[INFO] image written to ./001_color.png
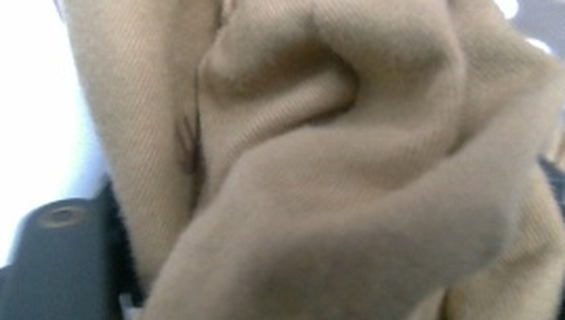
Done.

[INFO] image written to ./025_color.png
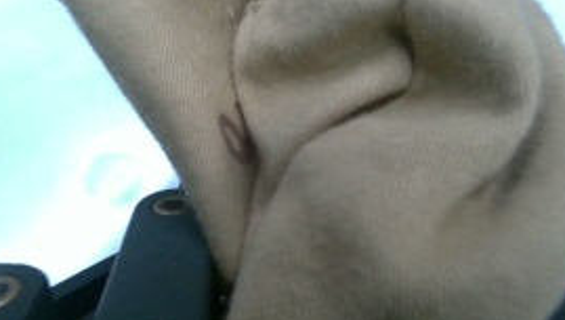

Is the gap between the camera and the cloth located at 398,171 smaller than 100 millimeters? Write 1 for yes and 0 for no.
1
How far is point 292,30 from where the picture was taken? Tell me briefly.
Depth: 68 millimeters.
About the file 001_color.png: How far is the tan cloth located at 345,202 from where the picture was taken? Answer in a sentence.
I'd estimate 62 millimeters.
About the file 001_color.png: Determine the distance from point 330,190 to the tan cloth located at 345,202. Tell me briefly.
approx 3 millimeters
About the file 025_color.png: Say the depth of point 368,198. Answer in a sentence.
Point 368,198 sits about 57 millimeters away.
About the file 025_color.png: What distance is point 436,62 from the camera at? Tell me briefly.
Approximately 62 millimeters.
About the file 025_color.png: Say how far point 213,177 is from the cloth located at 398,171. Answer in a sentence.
It comes to 31 millimeters.
